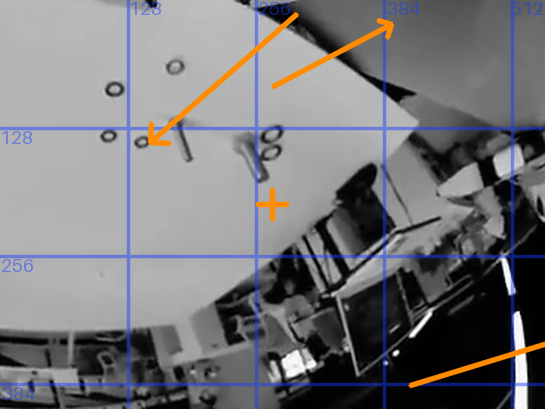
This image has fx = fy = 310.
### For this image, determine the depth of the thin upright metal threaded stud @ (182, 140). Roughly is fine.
13 inches

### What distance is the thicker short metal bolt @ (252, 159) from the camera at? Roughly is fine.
16 inches

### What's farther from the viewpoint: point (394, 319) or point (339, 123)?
Point (394, 319)

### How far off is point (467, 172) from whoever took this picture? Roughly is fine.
13 inches

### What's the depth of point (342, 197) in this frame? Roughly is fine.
29 inches

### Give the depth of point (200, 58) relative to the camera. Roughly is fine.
11 inches

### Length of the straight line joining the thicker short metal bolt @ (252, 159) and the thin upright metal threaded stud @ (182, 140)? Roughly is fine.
4 inches

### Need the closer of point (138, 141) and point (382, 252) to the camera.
Point (138, 141)

